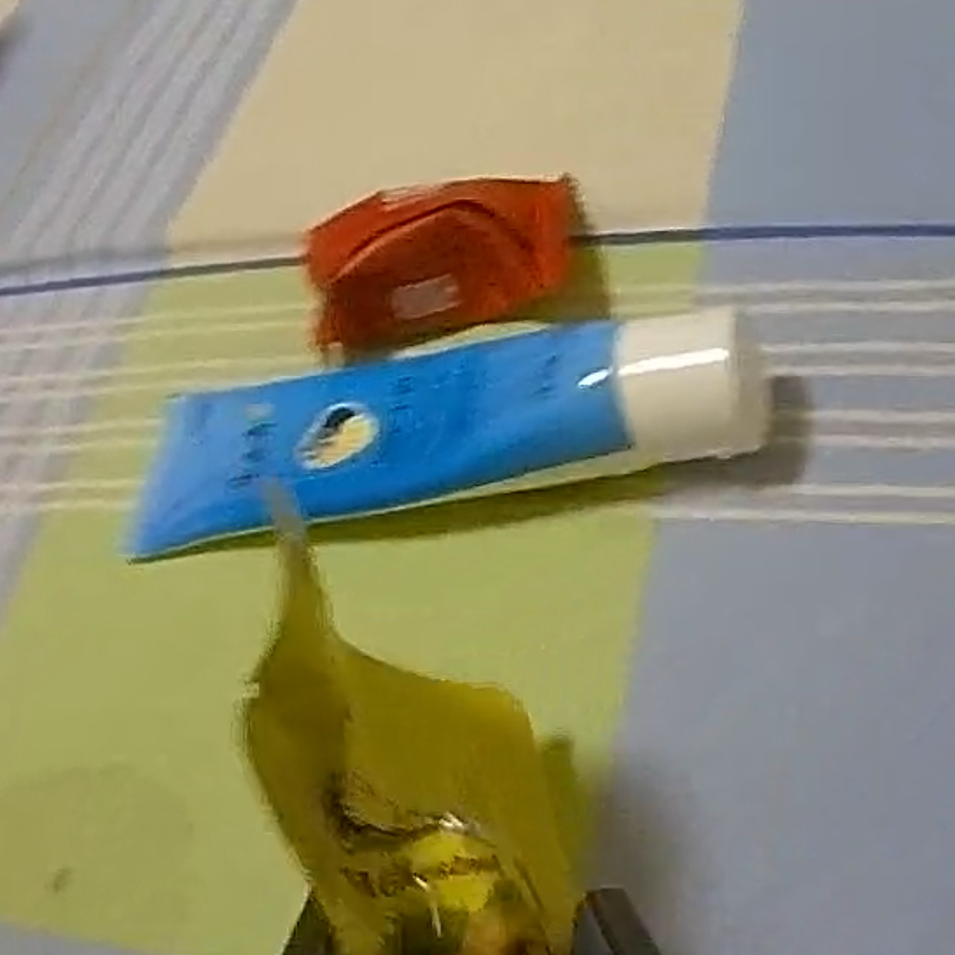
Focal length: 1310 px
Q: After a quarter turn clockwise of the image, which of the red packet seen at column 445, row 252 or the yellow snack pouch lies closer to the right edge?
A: the red packet
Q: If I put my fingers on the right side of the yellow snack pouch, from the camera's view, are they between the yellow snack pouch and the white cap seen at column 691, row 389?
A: yes
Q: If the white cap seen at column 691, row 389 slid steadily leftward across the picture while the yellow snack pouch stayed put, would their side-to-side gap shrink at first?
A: yes
